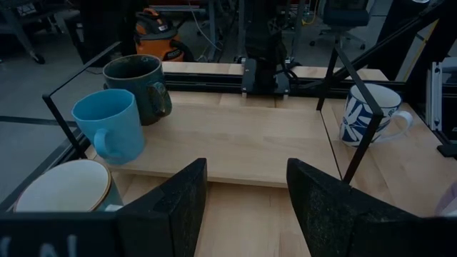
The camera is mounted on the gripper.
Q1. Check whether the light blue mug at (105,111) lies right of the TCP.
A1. No

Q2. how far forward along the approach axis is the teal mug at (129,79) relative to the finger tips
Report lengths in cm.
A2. 27.4 cm more.

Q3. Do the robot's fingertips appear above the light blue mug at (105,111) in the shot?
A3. No.

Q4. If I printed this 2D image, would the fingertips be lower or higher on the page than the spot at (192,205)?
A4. In the 2D image, the fingertips appear higher than the spot at (192,205).

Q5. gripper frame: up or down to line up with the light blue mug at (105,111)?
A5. Go down.

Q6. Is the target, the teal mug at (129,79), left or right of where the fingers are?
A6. left

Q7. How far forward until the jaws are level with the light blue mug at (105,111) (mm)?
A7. Close to 265 mm.

